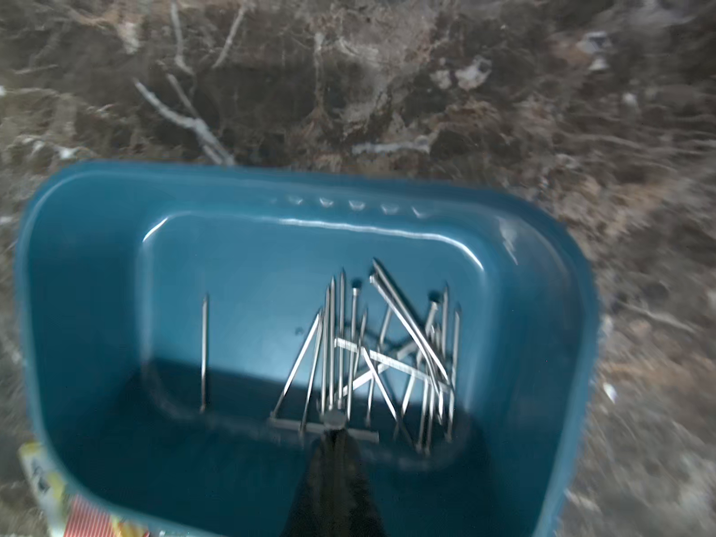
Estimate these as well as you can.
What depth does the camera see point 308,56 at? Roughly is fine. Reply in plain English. It's 166 millimeters away.
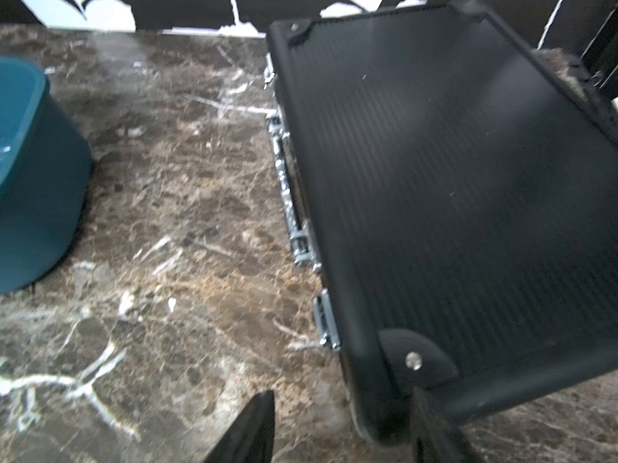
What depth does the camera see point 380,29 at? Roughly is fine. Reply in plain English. It's 239 millimeters away.
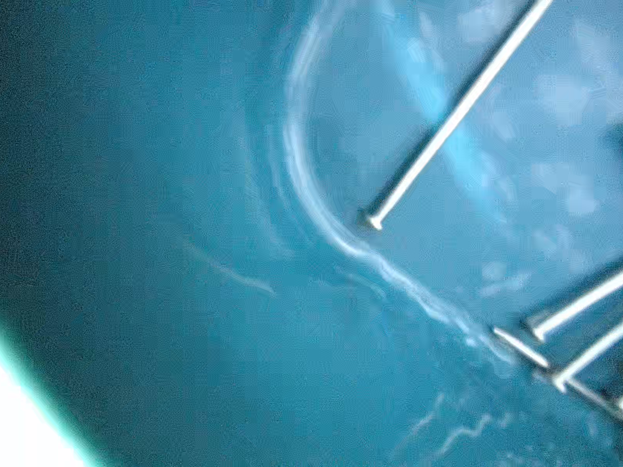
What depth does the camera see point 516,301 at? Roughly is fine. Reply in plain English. It's 78 millimeters away.
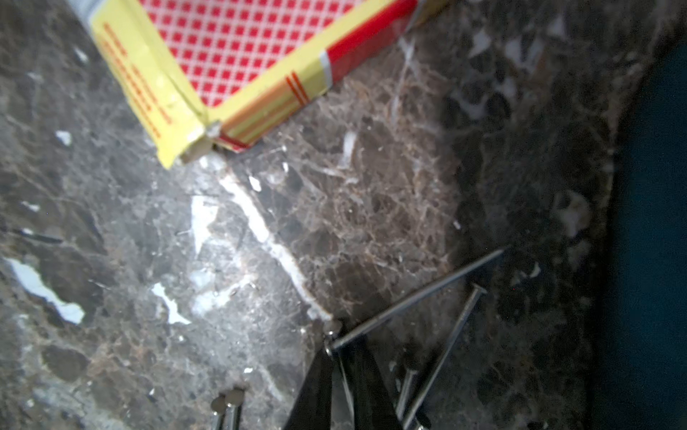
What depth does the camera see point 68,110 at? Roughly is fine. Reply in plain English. It's 76 millimeters away.
